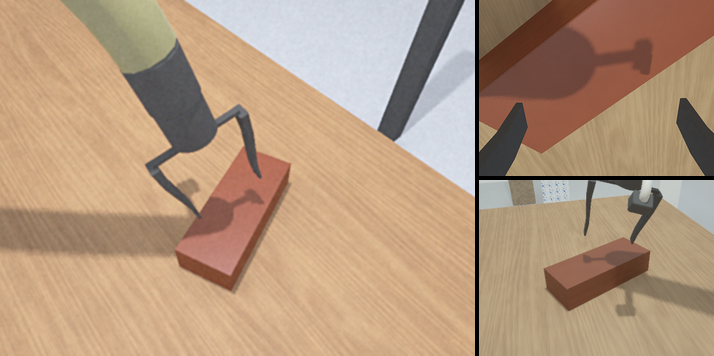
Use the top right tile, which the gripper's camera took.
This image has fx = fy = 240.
**From the camera, how far is the box at (x=599, y=46)?
(A) 17.5 cm (B) 5.4 cm (C) 3.0 cm (D) 9.7 cm**
(A)

**From the camera, how far is the spot at pixel (x=638, y=160)?
(A) 23.2 cm (B) 13.5 cm (C) 7.8 cm (D) 39.8 cm**
(D)

**From the camera, how far is the spot at pixel (x=565, y=96)?
(A) 19.7 cm (B) 9.0 cm (C) 43.2 cm (D) 94.3 cm**
(A)

**From the camera, how far is the spot at pixel (x=680, y=0)?
(A) 8.3 cm (B) 69.6 cm (C) 16.8 cm (D) 34.2 cm**
(C)

**From the camera, how far is the spot at pixel (x=542, y=39)?
(A) 33.0 cm (B) 16.6 cm**
(B)

**From the camera, how far is the spot at pixel (x=537, y=130)?
(A) 39.3 cm (B) 21.3 cm (C) 11.6 cm**
(B)

